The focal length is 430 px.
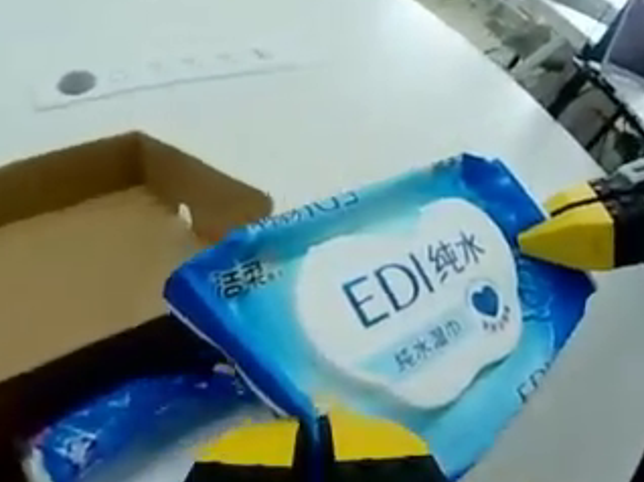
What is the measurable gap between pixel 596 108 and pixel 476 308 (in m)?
2.232

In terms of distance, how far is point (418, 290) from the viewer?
0.155m

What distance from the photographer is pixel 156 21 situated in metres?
0.449

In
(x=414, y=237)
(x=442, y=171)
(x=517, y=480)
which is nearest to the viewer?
(x=414, y=237)

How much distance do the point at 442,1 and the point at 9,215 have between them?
4090 mm

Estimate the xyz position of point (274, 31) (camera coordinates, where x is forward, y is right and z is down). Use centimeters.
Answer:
(50.8, -6.1, -27.2)

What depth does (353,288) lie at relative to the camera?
0.145 m

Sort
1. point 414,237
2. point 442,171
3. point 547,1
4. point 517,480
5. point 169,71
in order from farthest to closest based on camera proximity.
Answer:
point 547,1 → point 169,71 → point 517,480 → point 442,171 → point 414,237

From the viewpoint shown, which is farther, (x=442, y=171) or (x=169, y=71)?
(x=169, y=71)

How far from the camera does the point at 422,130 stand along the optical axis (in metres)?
0.469

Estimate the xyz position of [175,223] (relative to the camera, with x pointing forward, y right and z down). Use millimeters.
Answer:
(232, -83, -9)

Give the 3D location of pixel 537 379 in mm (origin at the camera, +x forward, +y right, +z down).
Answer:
(159, 91, 59)

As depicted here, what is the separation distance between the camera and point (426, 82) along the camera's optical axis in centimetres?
55.1

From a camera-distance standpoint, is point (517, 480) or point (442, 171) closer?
point (442, 171)

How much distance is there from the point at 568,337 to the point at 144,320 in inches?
7.42

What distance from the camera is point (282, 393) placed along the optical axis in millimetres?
117

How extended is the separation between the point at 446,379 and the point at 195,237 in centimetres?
14.4

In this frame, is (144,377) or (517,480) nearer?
(144,377)

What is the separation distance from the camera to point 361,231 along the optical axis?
158 millimetres

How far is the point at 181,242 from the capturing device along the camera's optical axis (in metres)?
0.216

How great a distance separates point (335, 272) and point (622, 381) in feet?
1.270

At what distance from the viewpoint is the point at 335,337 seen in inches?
5.27

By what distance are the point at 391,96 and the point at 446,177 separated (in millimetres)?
336
